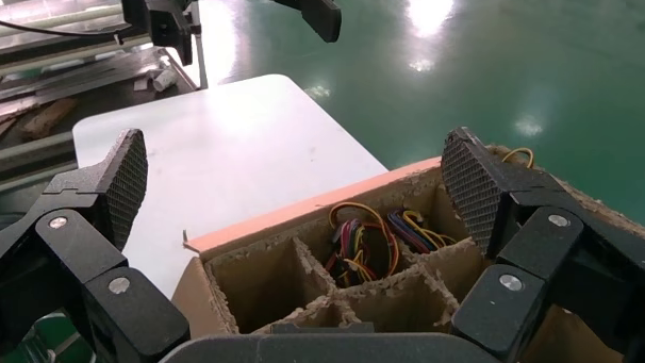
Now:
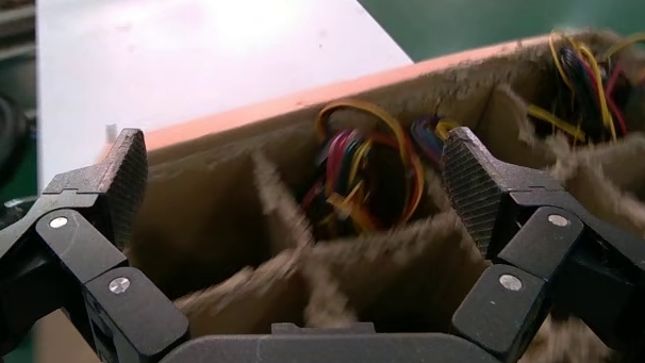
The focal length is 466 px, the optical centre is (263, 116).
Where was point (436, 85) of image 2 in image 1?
[400, 188]
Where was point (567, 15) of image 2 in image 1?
[514, 114]
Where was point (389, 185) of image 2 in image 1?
[378, 254]
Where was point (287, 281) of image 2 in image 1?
[325, 313]
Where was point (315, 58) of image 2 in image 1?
[309, 169]
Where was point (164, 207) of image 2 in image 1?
[238, 278]
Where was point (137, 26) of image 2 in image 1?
[161, 152]
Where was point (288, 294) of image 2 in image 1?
[326, 323]
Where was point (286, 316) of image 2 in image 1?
hidden
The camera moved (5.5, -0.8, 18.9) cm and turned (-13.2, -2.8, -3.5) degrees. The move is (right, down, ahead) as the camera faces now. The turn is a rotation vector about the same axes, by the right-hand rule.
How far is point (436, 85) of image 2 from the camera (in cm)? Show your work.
Same point in image 1: (400, 188)
Lens distortion: small
With the camera's turn undone = (400, 188) rotated by (13.2, 2.8, 3.5) degrees = (422, 89)
Shift in x = 422 - 436 = -14 px
Pixels from centre = 422 - 263 = 159 px
Depth = (focal length · move right - pixels from centre · move ahead) / shift = (466 · 5.5 - 159 · 18.9) / (-14) = (2563 - 3005.1) / (-14) = -442.1 / (-14) = 31.6 cm
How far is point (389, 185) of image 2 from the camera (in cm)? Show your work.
Same point in image 1: (378, 254)
Lens distortion: small
With the camera's turn undone = (378, 254) rotated by (13.2, 2.8, 3.5) degrees = (392, 151)
Shift in y = 151 - 185 = -34 px
Pixels from centre = 151 - 116 = 35 px
Depth = (focal length · move down - pixels from centre · move ahead) / shift = (466 · (-0.8) - 35 · 18.9) / (-34) = (-372.8 - 661.5) / (-34) = -1034.3 / (-34) = 30.4 cm
